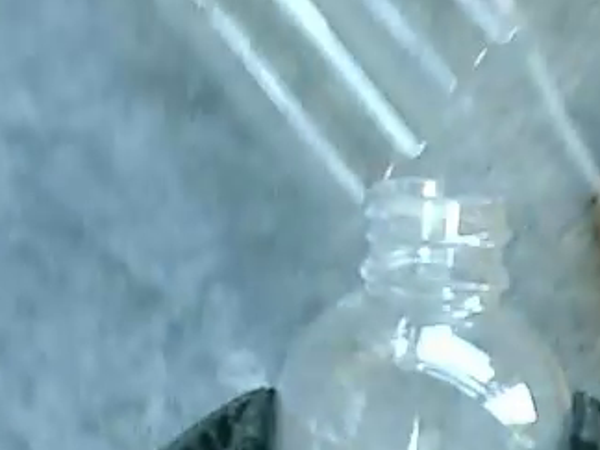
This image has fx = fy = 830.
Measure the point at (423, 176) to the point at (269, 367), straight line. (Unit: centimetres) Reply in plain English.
The segment joining the point at (423, 176) and the point at (269, 367) has a length of 7.3 cm.
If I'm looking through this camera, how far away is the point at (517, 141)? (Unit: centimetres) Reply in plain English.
Seen from the camera, the point at (517, 141) lies at a depth of 25.5 cm.
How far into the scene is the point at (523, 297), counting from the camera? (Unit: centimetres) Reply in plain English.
The point at (523, 297) has a depth from the camera of 23.9 cm.
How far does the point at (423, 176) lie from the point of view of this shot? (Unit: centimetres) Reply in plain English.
From the look of it, the point at (423, 176) is 24.9 cm from the camera.
